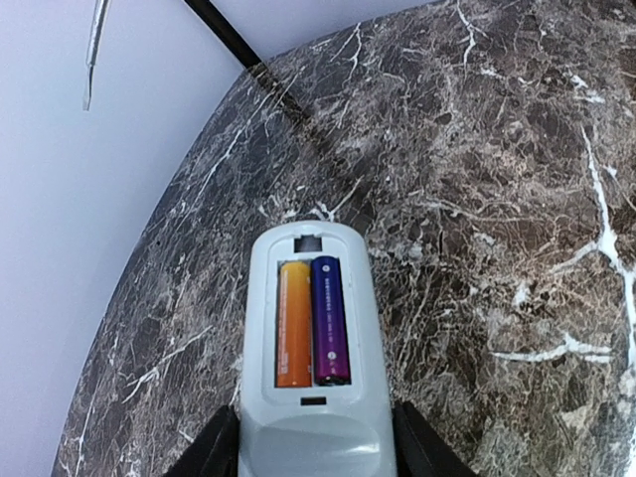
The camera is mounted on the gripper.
Turn the image a quarter turn anticlockwise: which of the slim orange battery seen at <294, 293> or the slim purple battery seen at <332, 372> is then nearer the left-hand edge?
Answer:
the slim orange battery
Suppose the image is a map with north at the bottom. Is the slim orange battery seen at <294, 293> north of the slim purple battery seen at <332, 372>?
Answer:
no
